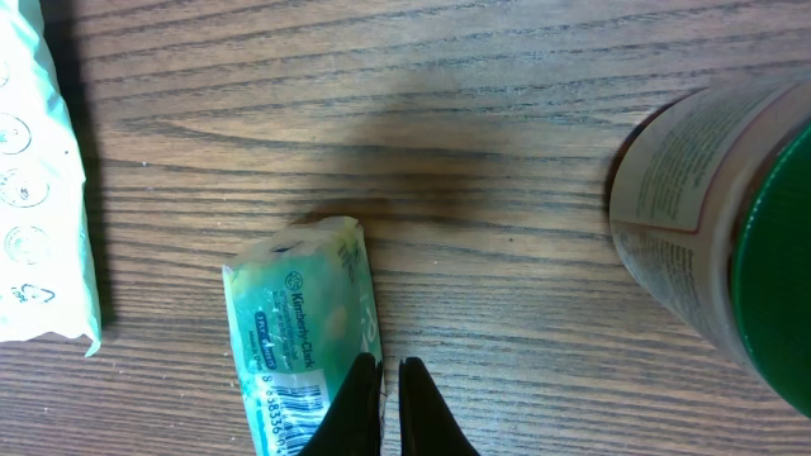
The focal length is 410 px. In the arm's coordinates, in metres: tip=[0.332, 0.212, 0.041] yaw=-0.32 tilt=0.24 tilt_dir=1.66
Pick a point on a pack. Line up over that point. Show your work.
Pack: pixel (298, 331)
Going straight down, the gripper lands at: (415, 297)
Error right in the picture ~ -0.023 m
Error up in the picture ~ 0.011 m, ignoring height (the point only appears below the landing spot because of the viewpoint)
Picture right, in the arm's axes = (cos(yaw), sin(yaw)) = (cos(-0.32), sin(-0.32)) = (0.949, -0.315)
Picture up, in the arm's axes = (-sin(yaw), cos(yaw)) = (0.315, 0.949)
Move = error right * picture right + error up * picture up = -0.023 * (0.949, -0.315) + 0.011 * (0.315, 0.949) = (-0.018, 0.018) m
New position = tip + move = (0.332, 0.212) + (-0.018, 0.018) = (0.314, 0.230) m
Distance to move = sqrt((-0.018)**2 + 0.018**2) = 0.025 m
Lined up to begin with (within 0.02 m)? 0.025 >= 0.02, so no
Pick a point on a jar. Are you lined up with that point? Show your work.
Jar: pixel (722, 217)
Going straight down, the gripper lands at: (415, 297)
Error right in the picture ~ 0.057 m
Error up in the picture ~ 0.041 m
Picture right, in the arm's axes = (cos(yaw), sin(yaw)) = (cos(-0.32), sin(-0.32)) = (0.949, -0.315)
Picture up, in the arm's axes = (-sin(yaw), cos(yaw)) = (0.315, 0.949)
Move = error right * picture right + error up * picture up = 0.057 * (0.949, -0.315) + 0.041 * (0.315, 0.949) = (0.067, 0.021) m
New position = tip + move = (0.332, 0.212) + (0.067, 0.021) = (0.399, 0.233) m
Distance to move = sqrt(0.067**2 + 0.021**2) = 0.070 m
Lined up (within 0.02 m)? 0.070 >= 0.02, so no
